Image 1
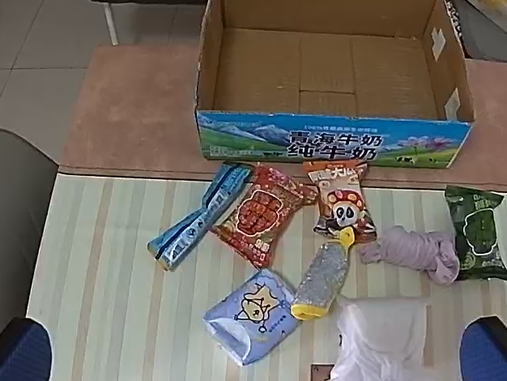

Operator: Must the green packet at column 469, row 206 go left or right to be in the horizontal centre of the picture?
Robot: Left
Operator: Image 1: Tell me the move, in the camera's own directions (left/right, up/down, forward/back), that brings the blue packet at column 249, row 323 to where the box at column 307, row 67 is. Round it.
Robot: Right 3 inches / up 13 inches / forward 8 inches
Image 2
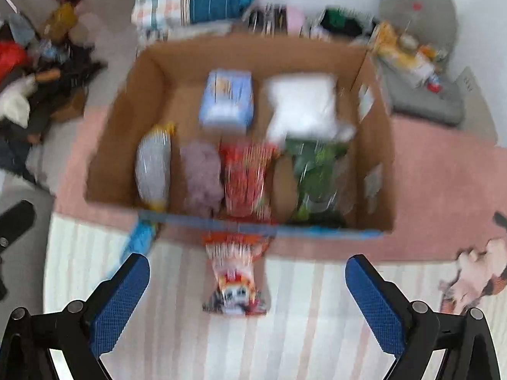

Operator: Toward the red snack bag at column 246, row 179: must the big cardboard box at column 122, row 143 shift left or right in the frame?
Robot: Right
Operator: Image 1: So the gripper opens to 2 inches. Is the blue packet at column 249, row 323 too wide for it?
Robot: Yes
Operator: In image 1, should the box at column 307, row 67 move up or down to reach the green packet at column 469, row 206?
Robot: Down
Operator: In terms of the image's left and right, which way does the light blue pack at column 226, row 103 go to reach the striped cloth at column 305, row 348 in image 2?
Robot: Right
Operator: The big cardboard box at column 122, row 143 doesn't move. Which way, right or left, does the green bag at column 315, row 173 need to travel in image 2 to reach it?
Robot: Left
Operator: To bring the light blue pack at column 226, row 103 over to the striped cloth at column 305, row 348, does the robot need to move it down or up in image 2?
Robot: Down
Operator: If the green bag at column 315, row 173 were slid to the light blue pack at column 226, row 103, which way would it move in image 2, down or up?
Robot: Up
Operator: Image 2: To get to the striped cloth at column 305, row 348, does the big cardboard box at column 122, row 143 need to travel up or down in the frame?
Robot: Down
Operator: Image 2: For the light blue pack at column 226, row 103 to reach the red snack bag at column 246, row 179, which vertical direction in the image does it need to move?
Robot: Down
